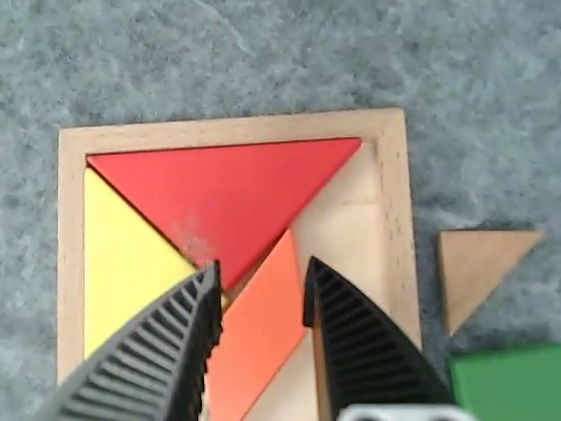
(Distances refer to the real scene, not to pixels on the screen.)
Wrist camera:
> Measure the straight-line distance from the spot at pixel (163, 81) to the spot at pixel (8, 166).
6.7 cm
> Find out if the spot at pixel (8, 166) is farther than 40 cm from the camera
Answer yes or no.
No
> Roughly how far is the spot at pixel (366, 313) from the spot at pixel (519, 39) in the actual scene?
13.1 cm
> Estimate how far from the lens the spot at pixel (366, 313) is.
10.6 cm
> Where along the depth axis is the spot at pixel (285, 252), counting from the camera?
15.8 cm
